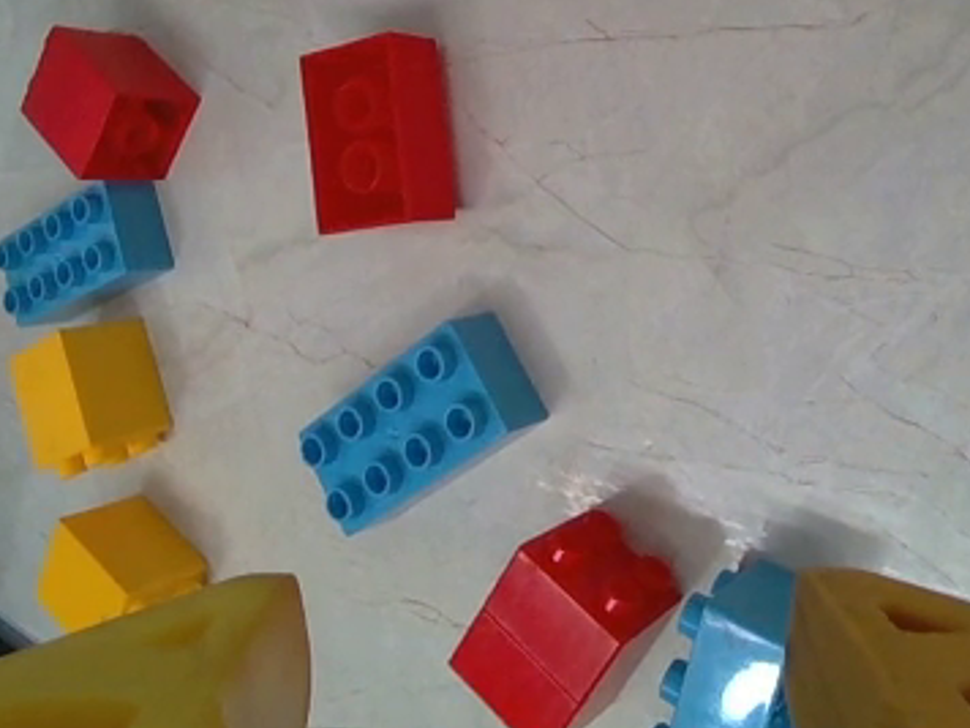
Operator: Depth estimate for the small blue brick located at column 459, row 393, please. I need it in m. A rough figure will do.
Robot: 0.26 meters
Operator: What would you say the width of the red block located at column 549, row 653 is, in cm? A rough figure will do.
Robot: 5 centimeters
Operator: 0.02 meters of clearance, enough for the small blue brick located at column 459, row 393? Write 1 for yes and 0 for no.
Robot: 0
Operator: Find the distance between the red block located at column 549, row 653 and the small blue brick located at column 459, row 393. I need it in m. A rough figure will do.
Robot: 0.06 meters
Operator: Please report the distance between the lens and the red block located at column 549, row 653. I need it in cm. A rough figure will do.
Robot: 24 centimeters
